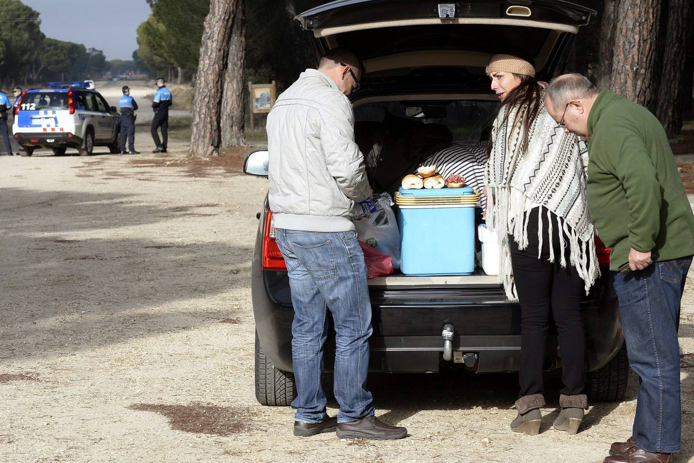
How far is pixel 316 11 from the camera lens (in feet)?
14.6

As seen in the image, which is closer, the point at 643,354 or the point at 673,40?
the point at 643,354

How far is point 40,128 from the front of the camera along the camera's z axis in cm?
2456

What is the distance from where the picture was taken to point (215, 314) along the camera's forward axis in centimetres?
732

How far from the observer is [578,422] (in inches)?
177

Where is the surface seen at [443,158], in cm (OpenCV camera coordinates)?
(53, -40, 543)

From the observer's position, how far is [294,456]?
429 cm

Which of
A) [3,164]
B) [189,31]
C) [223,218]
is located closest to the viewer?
[223,218]

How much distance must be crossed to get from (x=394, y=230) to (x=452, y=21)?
3.53 ft

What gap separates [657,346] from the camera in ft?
13.0

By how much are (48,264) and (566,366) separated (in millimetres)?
6449

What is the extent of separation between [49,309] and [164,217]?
5.73 metres

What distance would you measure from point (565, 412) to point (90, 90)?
2362cm

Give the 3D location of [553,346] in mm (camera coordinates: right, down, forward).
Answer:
(938, 524, 4475)

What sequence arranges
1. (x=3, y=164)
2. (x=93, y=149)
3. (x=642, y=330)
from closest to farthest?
1. (x=642, y=330)
2. (x=3, y=164)
3. (x=93, y=149)

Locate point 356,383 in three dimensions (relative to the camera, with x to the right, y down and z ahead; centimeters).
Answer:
(4, 69, 445)

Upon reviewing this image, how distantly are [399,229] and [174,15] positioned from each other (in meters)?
42.4

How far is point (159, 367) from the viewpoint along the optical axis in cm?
590

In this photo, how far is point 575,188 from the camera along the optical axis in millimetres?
4326

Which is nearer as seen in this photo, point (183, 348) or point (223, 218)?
point (183, 348)

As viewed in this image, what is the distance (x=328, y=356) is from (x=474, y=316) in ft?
2.29

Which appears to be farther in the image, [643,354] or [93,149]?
[93,149]

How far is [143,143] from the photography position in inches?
1217
